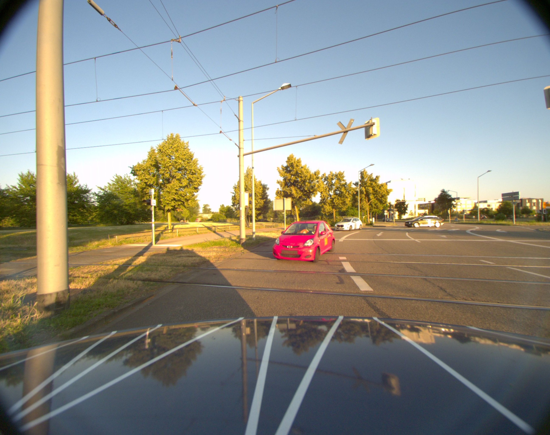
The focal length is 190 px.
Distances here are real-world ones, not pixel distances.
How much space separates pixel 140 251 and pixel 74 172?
39.2 meters

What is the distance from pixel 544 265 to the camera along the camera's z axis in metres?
6.04

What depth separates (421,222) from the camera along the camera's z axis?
2743 centimetres

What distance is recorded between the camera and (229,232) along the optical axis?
21.4 m

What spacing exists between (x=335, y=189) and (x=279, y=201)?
14448 mm

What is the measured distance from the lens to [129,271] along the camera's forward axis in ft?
21.6

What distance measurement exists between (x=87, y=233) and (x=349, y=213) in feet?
166

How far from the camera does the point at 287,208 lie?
18.6 meters

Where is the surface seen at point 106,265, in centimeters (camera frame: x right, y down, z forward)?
(-666, 181, 757)

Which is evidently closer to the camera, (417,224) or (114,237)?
(114,237)

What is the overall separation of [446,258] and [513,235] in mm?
12237

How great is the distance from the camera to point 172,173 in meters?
20.0

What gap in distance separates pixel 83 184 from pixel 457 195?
95.7 meters

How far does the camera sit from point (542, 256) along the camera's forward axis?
704cm

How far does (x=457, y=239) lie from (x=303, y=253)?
12.5 meters

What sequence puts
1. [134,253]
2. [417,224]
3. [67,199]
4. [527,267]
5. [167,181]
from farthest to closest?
[67,199]
[417,224]
[167,181]
[134,253]
[527,267]

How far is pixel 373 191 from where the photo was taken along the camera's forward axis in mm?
34748

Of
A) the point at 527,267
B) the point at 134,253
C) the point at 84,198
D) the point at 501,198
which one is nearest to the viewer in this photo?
the point at 527,267

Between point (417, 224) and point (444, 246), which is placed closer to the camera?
point (444, 246)

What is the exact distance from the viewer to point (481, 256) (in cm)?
744

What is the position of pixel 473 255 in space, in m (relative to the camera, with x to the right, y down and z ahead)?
(7.78, 1.41, 7.59)

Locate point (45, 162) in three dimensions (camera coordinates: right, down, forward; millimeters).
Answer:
(-3458, -854, 2896)

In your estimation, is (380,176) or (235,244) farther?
(380,176)
